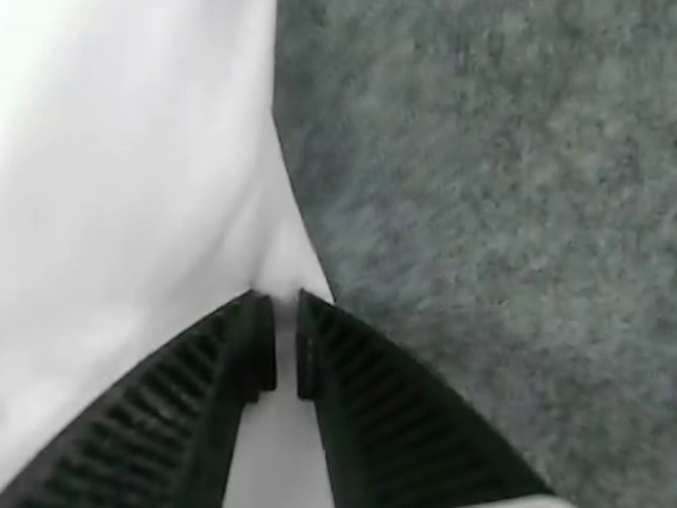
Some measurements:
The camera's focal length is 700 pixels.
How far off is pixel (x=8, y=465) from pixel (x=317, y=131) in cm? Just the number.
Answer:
8.1
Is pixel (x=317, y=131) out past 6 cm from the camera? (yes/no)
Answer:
Yes.
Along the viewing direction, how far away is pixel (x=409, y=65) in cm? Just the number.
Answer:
11.9
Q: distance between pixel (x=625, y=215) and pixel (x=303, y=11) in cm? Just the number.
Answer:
6.9
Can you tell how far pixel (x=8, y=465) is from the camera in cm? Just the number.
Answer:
12.5
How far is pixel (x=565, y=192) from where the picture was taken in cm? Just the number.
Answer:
12.7
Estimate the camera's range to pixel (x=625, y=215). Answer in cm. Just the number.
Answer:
12.9
